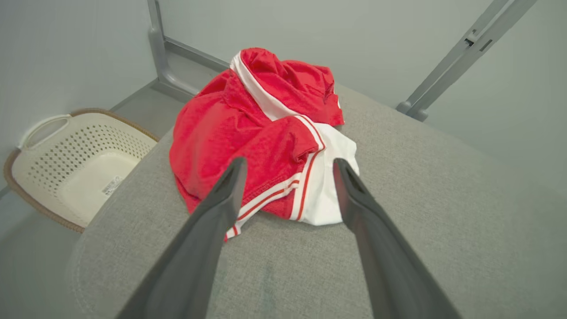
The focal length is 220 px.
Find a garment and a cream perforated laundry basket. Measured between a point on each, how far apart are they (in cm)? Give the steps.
Garment: pixel (262, 132), depth: about 23.3 cm
Cream perforated laundry basket: pixel (67, 160), depth: about 53.5 cm
Offset in the image plane: about 53.4 cm
Depth offset = 53.5 - 23.3 = 30.2 cm
Straight-line distance = sqrt(offset in the image plane^2 + depth offset^2) = sqrt(53.4^2 + 30.2^2) = 61.3 cm
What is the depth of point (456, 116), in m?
0.708
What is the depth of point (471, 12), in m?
0.512
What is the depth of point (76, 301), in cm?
20.0
